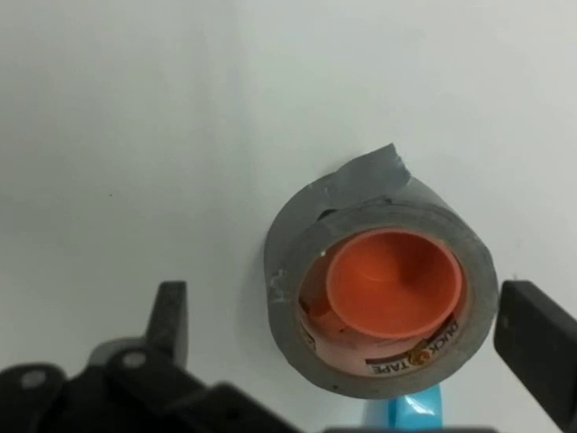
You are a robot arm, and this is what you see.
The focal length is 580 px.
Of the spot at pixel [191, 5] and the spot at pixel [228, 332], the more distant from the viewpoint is the spot at pixel [228, 332].
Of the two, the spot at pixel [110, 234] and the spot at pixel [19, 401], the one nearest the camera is the spot at pixel [19, 401].
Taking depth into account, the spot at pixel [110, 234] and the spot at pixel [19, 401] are 20.4 cm apart.
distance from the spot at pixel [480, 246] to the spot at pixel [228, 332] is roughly 14.4 cm
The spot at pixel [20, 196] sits 28.2 cm from the camera.
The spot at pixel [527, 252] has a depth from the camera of 31.8 cm.
